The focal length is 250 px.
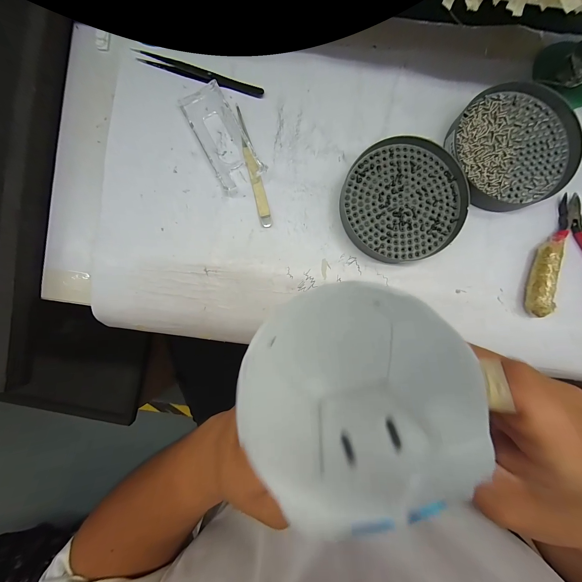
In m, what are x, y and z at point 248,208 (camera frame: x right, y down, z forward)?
(-0.043, -0.082, 0.245)

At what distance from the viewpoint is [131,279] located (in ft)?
0.80

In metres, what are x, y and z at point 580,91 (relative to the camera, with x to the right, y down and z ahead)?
(0.290, -0.200, 0.245)

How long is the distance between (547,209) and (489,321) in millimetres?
128

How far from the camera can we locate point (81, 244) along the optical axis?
24.9 cm

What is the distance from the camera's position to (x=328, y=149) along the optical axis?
0.809 feet

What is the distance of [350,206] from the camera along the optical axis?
234 millimetres

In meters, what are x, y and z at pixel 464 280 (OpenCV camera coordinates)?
(0.172, -0.010, 0.243)

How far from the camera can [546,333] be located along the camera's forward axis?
0.24m

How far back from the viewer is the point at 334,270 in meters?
0.24

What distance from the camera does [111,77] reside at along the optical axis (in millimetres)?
256

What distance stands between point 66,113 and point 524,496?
458mm

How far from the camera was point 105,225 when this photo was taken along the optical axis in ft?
0.81

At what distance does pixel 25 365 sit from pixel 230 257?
0.22 metres

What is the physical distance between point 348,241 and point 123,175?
0.24 meters

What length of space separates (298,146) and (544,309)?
0.28 meters

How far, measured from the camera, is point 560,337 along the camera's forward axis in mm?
240

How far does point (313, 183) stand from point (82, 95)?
0.849 feet
